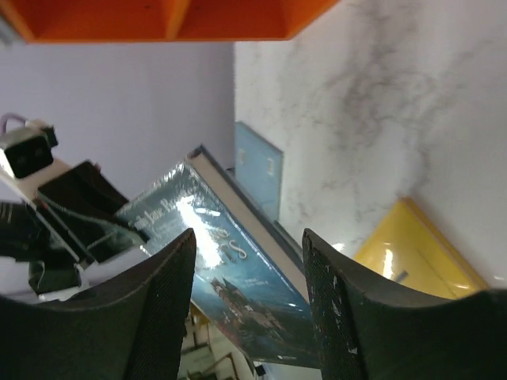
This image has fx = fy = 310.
To approach the yellow book near (407, 251) from its side facing toward the gripper, should you come in from the left or right, in the camera's view?
[A] right [B] left
[B]

Is it wrong to say that the dark blue book near (249, 289) sits right of the yellow book near (407, 251) from the camera's point of view?
[A] yes [B] no
[A]

